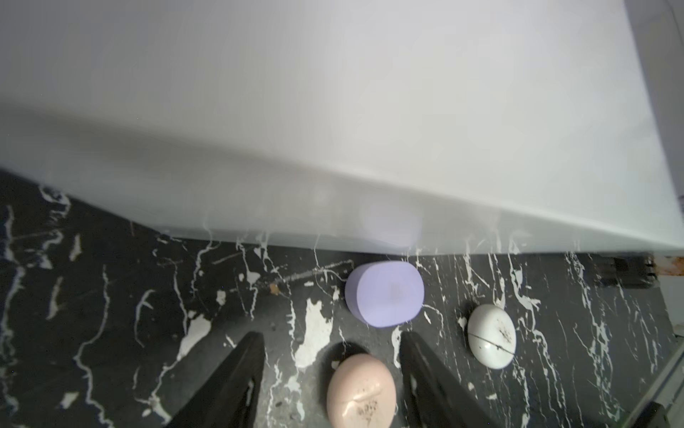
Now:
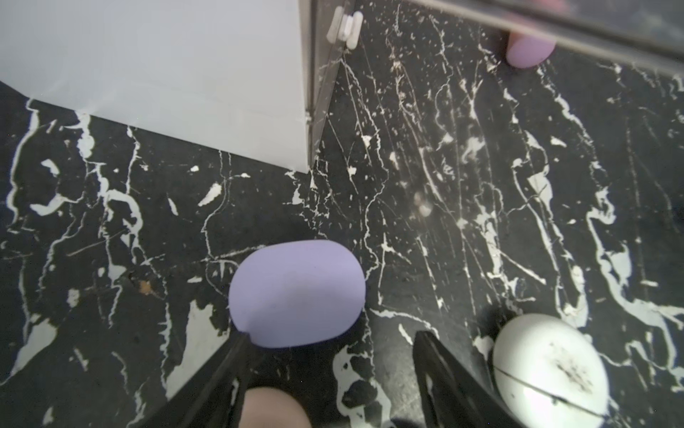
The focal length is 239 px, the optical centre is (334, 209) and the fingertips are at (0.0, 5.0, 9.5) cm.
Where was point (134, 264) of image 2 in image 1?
[265, 272]
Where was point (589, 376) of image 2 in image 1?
[510, 335]
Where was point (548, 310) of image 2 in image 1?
[490, 302]
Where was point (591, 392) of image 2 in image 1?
[510, 342]
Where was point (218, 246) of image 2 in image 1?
[323, 260]
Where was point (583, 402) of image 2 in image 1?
[507, 348]
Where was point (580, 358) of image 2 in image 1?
[507, 326]
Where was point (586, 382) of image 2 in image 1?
[509, 338]
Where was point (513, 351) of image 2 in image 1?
[480, 324]
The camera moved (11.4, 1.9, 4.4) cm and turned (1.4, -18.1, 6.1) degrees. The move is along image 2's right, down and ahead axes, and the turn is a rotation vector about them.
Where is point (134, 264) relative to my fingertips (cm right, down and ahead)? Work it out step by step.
In image 1: (265, 272)
Lens distortion: small
Without the rotation = (265, 272) rotated by (-1.4, 18.1, -6.1) degrees = (349, 279)
Disparity in x = 349 − 134 = 215 px
Pixels from centre = 349 − 334 = 15 px
Depth = (focal length × move right − pixels from centre × move ahead) ÷ disparity = (239 × 11.4 − 15 × 4.4) ÷ 215 = (2724.6 − 66) ÷ 215 = 2658.6 ÷ 215 = 12.4 cm
Right of the camera = (x − centre x) × depth ÷ focal length = (134 − 334) × 12.4 ÷ 239 = -10.4 cm
Down from the camera = (y − centre y) × depth ÷ focal length = (264 − 209) × 12.4 ÷ 239 = 2.9 cm
Offset = (right, down, depth) − fingertips = (-10.4, 2.9, 12.4) − (0.0, 5.0, 9.5) = (-10.4, -2.1, 2.9) cm
Between the fingers? no
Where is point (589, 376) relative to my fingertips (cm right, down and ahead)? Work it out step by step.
In image 1: (510, 335)
Lens distortion: small
Without the rotation = (510, 335) rotated by (-1.4, 18.1, -6.1) degrees = (695, 363)
Disparity in x = 695 − 589 = 106 px
Pixels from centre = 695 − 334 = 361 px
Depth = (focal length × move right − pixels from centre × move ahead) ÷ disparity = (239 × 11.4 − 361 × 4.4) ÷ 106 = (2724.6 − 1588.4) ÷ 106 = 1136.2 ÷ 106 = 10.7 cm
Right of the camera ≈ 11.5 cm
Down from the camera ≈ 7.0 cm
Offset = (right, down, depth) − fingertips = (11.5, 7.0, 10.7) − (0.0, 5.0, 9.5) = (11.5, 2.0, 1.2) cm
Between the fingers? no
